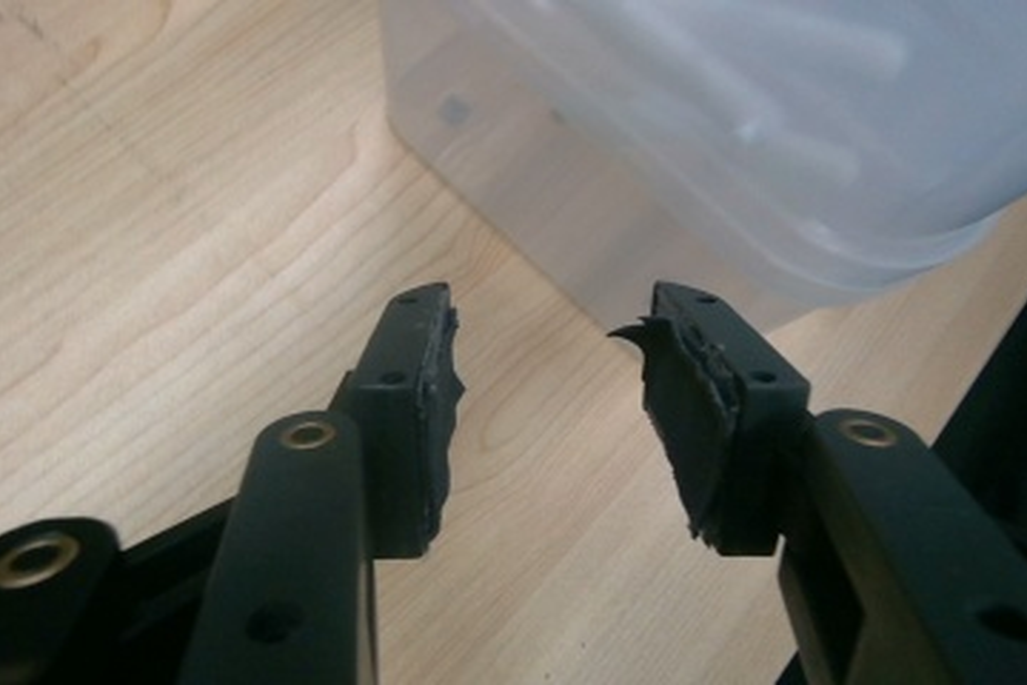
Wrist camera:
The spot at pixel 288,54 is 0.000 m above the table.
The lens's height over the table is 0.222 m.
